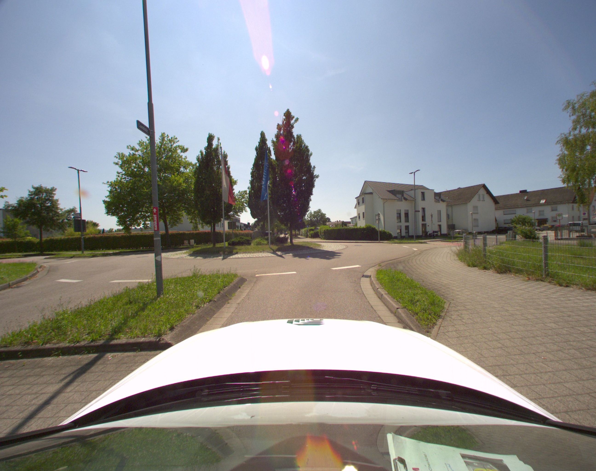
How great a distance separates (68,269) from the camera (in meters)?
11.7

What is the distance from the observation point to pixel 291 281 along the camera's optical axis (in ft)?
23.6

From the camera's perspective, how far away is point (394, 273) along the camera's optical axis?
6.42 meters

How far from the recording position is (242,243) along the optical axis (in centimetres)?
1921

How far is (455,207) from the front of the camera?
1952 inches

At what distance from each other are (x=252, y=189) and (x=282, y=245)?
9.63 m

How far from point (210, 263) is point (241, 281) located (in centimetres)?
553

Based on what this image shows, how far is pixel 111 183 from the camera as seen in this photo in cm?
2530

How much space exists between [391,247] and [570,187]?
14.4 meters

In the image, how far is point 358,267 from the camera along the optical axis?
31.0ft

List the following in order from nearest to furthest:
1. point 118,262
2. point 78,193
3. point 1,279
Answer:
1. point 1,279
2. point 118,262
3. point 78,193

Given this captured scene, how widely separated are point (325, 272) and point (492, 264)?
5.34 m

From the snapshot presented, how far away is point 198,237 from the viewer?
41594mm

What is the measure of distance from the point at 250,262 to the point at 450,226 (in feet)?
167

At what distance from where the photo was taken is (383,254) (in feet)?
45.5

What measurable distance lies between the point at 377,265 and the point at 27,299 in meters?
11.6

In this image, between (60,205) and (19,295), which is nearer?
(19,295)

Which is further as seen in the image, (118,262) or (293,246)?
(293,246)

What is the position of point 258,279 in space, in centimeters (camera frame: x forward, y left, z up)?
(753, 148, -151)

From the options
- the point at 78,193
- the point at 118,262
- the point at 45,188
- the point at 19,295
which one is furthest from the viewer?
the point at 45,188

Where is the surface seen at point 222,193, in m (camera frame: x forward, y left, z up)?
(17.52, 6.23, 3.14)

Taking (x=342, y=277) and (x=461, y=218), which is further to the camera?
(x=461, y=218)

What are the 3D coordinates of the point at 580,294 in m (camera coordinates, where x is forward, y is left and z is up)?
(4.33, -5.41, -1.16)
